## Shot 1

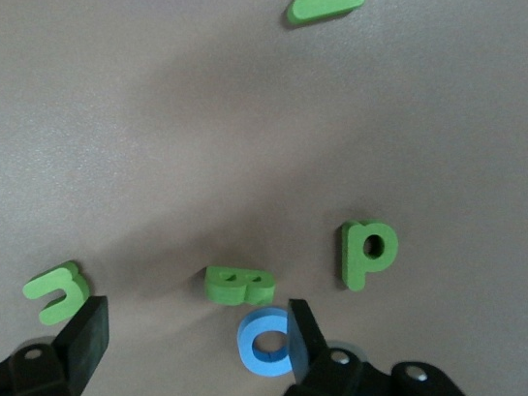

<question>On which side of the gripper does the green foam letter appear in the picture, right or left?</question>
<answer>right</answer>
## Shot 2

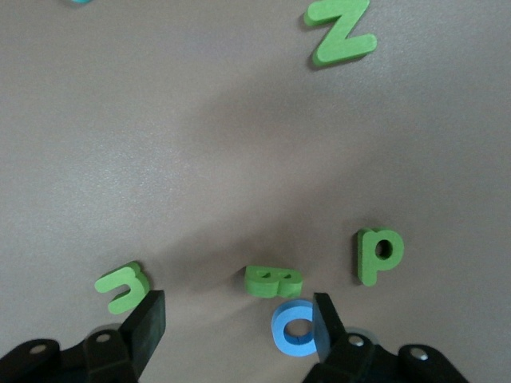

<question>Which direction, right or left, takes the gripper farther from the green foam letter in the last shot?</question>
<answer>left</answer>
